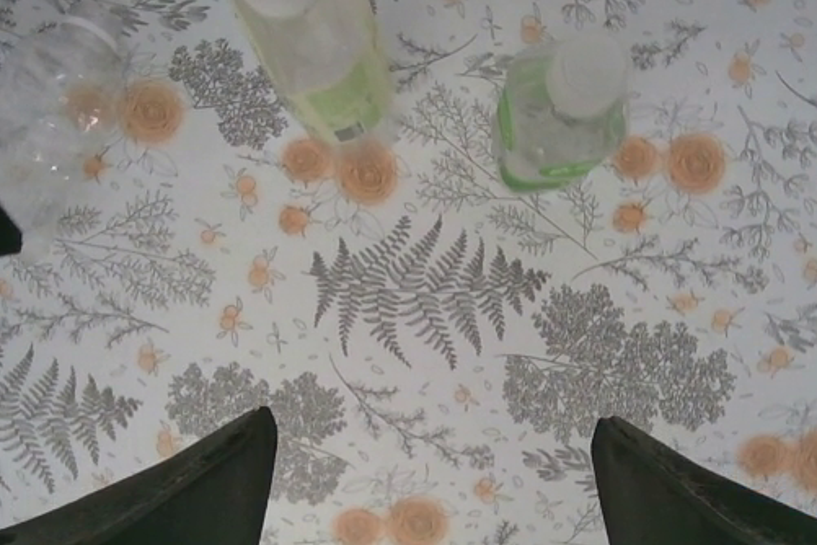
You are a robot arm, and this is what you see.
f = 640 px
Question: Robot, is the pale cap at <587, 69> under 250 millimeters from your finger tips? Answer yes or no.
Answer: yes

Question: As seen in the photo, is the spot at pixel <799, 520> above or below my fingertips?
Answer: below

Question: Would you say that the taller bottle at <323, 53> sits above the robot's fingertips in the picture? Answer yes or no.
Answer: yes

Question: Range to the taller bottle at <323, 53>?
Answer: 242 millimeters

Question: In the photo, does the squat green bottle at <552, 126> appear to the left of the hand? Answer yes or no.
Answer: no

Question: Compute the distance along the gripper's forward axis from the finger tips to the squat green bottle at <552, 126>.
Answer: 189 millimeters

